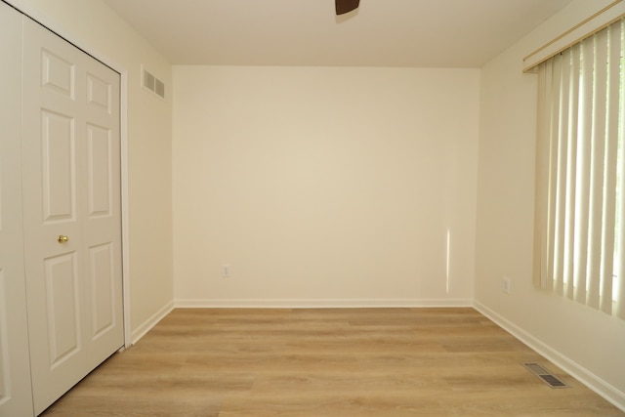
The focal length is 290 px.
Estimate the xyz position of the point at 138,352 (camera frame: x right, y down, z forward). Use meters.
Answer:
(-1.39, 1.15, 2.33)

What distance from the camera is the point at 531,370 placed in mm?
2104

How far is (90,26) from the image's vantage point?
199cm

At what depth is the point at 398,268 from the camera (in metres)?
3.30

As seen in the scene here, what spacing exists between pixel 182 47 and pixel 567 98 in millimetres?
3238

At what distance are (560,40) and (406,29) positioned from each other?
1.09m

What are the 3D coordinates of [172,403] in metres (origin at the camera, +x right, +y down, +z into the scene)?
(-0.85, 1.18, 1.76)

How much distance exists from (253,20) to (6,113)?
5.65ft

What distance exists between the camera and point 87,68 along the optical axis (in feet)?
6.44

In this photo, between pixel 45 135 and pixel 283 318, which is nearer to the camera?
pixel 45 135

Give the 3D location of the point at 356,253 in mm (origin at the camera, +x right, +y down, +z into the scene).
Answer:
(502, 507, 3291)

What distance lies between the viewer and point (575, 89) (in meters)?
2.03

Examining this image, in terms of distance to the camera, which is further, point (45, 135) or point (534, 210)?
point (534, 210)

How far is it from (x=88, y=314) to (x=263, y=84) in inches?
102

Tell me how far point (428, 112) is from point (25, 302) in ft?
11.9

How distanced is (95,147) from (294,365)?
2.11 meters

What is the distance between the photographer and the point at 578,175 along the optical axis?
2.00 meters

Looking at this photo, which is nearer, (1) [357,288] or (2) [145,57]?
(2) [145,57]

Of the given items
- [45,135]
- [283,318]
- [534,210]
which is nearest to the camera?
[45,135]

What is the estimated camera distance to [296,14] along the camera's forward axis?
7.42ft

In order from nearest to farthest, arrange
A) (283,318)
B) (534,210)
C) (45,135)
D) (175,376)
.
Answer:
1. (45,135)
2. (175,376)
3. (534,210)
4. (283,318)

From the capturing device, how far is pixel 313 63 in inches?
123

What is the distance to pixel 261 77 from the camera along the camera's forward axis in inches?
125
